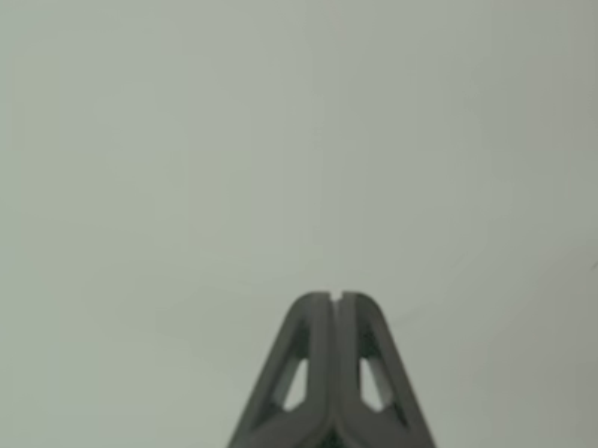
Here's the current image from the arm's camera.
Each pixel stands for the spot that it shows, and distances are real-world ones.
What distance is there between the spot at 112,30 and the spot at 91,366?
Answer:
31.5 cm
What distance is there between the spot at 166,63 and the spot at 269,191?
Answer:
12.9 cm
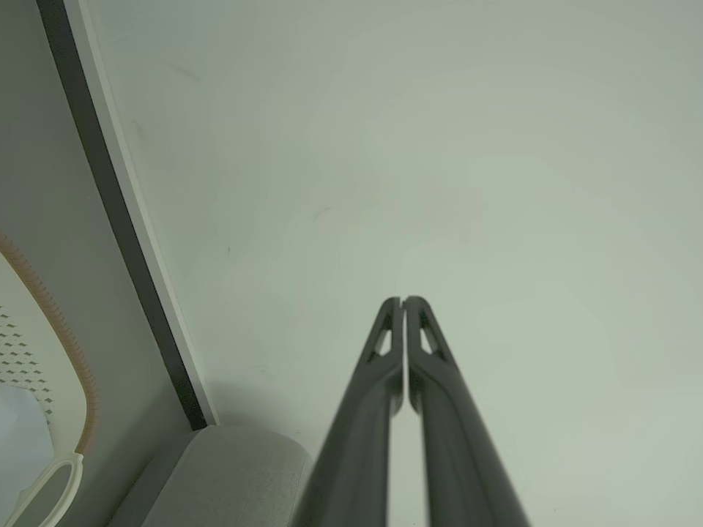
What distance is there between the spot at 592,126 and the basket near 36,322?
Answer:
74.0 cm
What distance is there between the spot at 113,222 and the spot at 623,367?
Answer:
101.6 cm
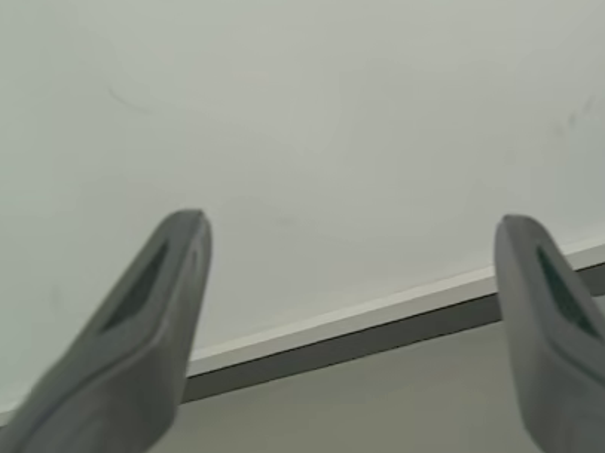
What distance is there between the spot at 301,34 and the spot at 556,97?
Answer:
22.2 cm
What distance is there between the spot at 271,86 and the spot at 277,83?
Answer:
0.6 cm
